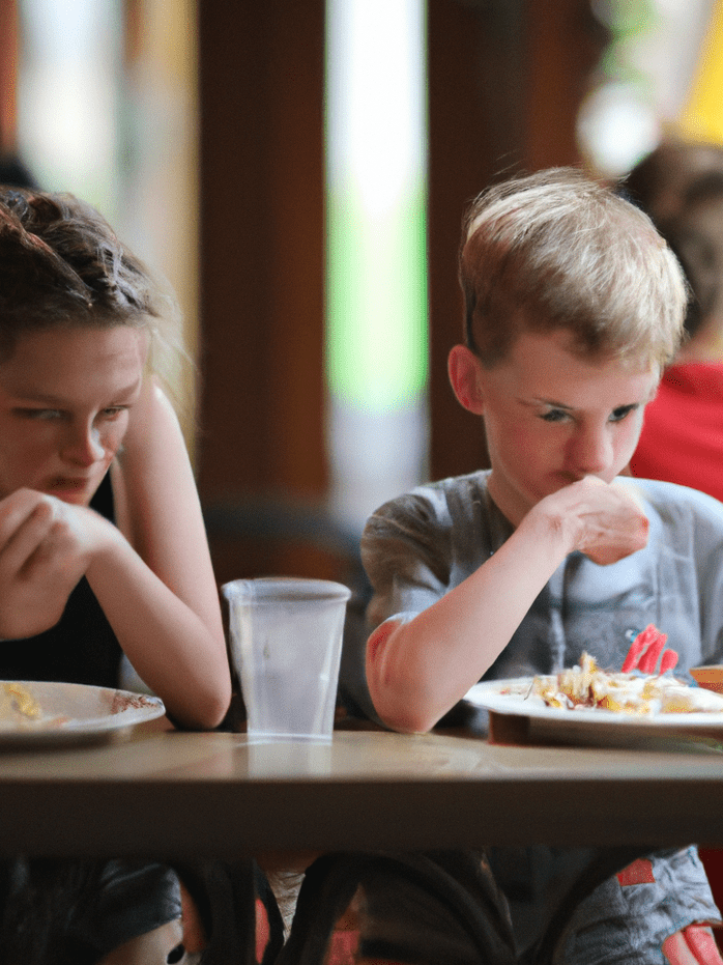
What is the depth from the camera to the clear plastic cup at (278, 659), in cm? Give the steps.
Opposite edges: (286, 578), (286, 738)
Physical span across the line of sight: about 11.0 cm
Span in pixels = 738 - 578 = 160 px
Focal length: about 7700 px
Depth = focal length * physical span / span in pixels = 7700 * 11.0 / 160 = 529.4 cm
